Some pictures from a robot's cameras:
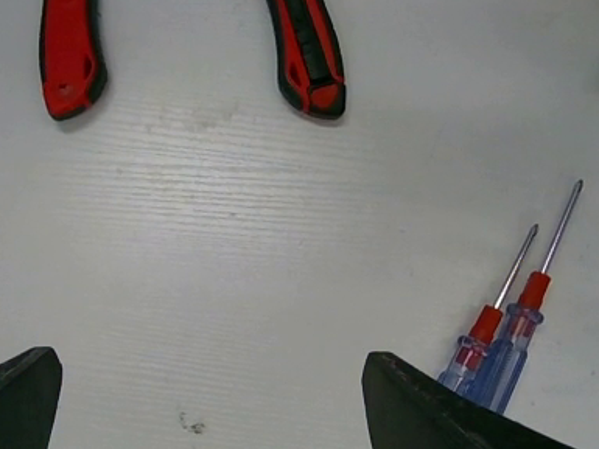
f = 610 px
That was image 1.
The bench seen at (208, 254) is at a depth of 14 in.
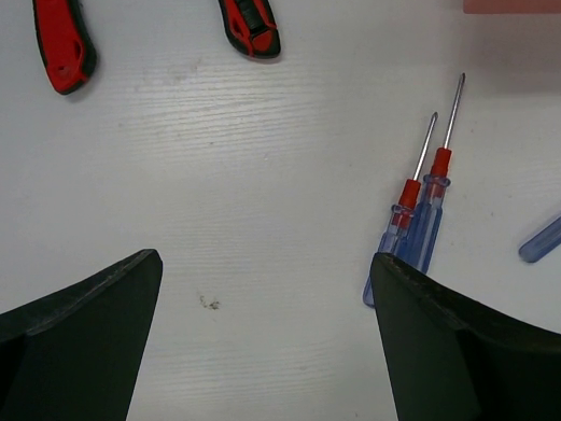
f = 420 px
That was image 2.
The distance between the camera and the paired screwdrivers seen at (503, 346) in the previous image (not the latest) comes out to 14 in.
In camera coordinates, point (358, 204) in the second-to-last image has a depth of 15 in.
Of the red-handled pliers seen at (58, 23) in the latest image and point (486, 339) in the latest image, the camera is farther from the red-handled pliers seen at (58, 23) in the latest image.
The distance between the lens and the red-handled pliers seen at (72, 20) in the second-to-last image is 15 in.
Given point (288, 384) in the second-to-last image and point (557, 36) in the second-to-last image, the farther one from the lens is point (557, 36) in the second-to-last image.
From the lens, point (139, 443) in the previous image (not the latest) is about 13 in away.
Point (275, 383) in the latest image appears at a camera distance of 13 in.
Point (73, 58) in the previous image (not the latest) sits 14 in from the camera.
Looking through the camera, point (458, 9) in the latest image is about 13 in away.
